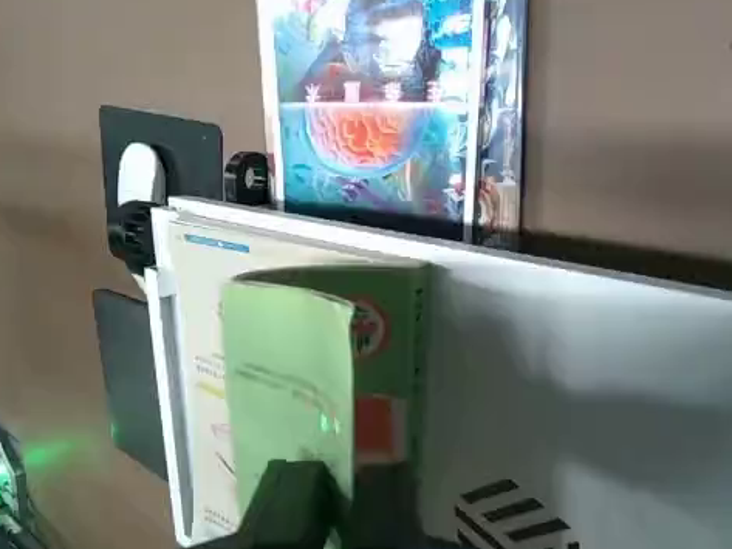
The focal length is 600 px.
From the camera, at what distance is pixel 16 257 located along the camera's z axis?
2.867 feet

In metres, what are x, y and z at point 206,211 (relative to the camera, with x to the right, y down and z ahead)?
(-0.092, -0.036, 0.351)

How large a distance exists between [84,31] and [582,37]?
0.528m

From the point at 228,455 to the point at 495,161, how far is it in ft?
0.782

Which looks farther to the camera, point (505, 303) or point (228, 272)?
point (228, 272)

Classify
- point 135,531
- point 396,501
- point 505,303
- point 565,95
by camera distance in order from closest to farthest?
point 396,501 → point 505,303 → point 565,95 → point 135,531

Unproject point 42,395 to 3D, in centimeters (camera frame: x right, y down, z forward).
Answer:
(-49.8, 18.6, 91.7)

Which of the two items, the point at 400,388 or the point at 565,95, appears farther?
the point at 565,95

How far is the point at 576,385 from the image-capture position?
0.221m

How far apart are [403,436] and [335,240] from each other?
0.097m

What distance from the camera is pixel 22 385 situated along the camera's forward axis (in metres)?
0.967

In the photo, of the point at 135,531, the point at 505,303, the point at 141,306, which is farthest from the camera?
the point at 135,531

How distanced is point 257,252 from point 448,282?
10.5 centimetres

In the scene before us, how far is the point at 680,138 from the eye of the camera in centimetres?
28.7

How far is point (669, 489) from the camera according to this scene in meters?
0.205

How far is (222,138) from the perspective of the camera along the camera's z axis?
0.515 metres

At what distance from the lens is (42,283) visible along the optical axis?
0.829 metres

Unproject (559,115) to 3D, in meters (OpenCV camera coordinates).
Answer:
(0.104, -0.085, 0.323)

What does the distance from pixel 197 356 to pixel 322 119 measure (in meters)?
0.169

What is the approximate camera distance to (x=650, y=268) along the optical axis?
1.001 ft

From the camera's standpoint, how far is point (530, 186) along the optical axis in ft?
1.119

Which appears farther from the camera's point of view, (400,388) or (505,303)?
(400,388)

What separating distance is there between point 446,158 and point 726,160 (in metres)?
0.147
